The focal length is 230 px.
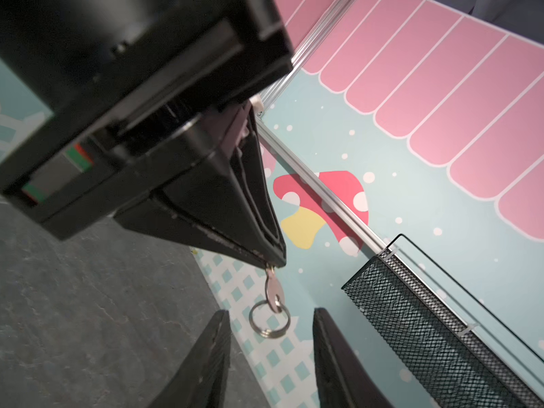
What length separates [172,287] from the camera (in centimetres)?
57.4

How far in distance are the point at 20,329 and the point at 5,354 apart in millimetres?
31

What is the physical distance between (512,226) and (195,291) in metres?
0.720

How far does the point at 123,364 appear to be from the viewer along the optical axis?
1.268ft

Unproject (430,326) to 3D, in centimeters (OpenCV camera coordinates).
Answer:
(29.4, 21.2, 43.1)

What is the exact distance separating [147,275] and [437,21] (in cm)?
93.2

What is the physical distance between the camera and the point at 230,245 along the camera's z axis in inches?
3.72

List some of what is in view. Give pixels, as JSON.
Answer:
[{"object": "small silver metal key", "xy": [274, 293]}, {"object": "black wire-mesh basket", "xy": [445, 336]}, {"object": "shiny steel split ring", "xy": [266, 334]}]

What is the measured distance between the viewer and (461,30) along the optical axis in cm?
54.0

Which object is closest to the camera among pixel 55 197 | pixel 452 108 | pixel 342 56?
pixel 55 197

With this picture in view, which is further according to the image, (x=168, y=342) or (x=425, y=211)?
(x=425, y=211)

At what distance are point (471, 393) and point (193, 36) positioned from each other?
0.585m

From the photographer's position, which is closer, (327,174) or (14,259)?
(14,259)

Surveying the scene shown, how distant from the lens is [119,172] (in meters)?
0.060

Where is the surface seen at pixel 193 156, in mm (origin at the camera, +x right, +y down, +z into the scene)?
(-21, -12, 60)

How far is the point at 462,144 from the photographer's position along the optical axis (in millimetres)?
504

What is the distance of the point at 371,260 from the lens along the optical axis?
0.481 metres

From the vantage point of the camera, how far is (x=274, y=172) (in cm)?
69.9
